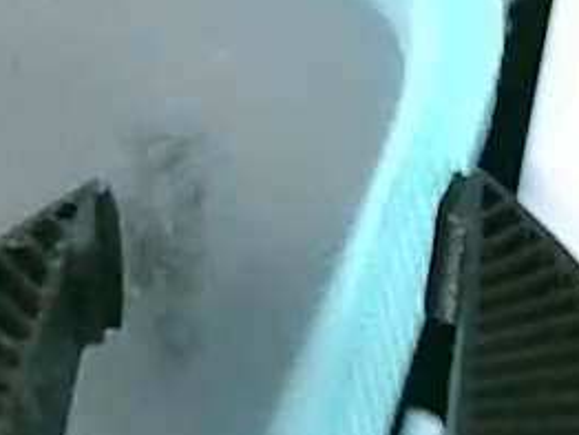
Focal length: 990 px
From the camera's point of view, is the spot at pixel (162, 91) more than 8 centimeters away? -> yes
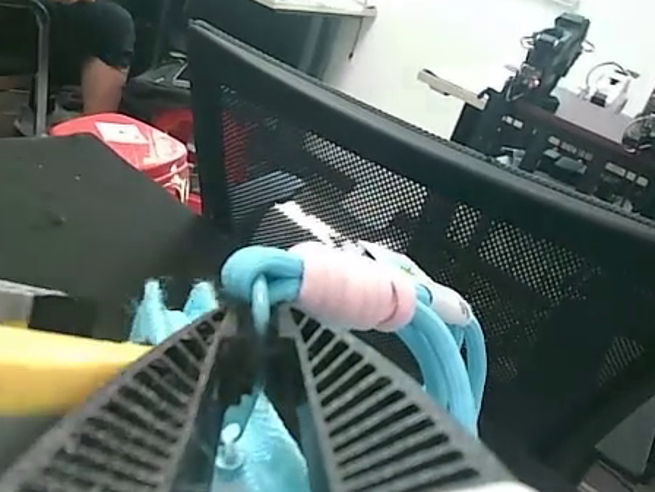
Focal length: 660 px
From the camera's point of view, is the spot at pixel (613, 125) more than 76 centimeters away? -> yes
